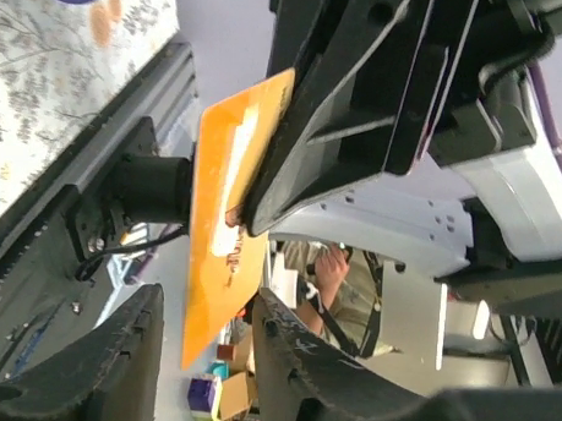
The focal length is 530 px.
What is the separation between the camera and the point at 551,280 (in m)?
0.484

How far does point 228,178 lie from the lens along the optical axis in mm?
141

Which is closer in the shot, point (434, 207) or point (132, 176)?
point (132, 176)

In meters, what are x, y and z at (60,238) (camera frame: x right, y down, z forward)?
(-0.168, 0.021, 0.383)

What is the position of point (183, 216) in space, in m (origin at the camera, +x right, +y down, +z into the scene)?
(-0.088, 0.005, 0.465)

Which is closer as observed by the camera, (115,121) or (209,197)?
(209,197)

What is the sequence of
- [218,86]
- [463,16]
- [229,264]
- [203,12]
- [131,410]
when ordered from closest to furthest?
[131,410]
[229,264]
[463,16]
[203,12]
[218,86]

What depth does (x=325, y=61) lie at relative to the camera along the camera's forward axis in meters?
0.171

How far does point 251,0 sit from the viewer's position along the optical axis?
2.271 feet

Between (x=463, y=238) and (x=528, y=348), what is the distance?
6.025 m

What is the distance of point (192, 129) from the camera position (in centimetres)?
74.7

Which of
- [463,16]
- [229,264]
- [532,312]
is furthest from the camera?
[532,312]

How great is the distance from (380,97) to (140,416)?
147 mm

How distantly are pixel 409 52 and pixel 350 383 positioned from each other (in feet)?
0.471

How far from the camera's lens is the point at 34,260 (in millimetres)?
349

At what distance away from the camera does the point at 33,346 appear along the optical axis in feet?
1.133

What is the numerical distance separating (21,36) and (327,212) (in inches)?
10.80

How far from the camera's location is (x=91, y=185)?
421 millimetres

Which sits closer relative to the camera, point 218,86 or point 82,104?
point 82,104

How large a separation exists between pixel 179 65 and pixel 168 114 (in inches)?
3.32

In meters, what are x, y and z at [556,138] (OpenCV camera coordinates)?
(0.192, -0.050, 0.399)

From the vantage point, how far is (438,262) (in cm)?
50.3

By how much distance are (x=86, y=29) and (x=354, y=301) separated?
132.9 centimetres
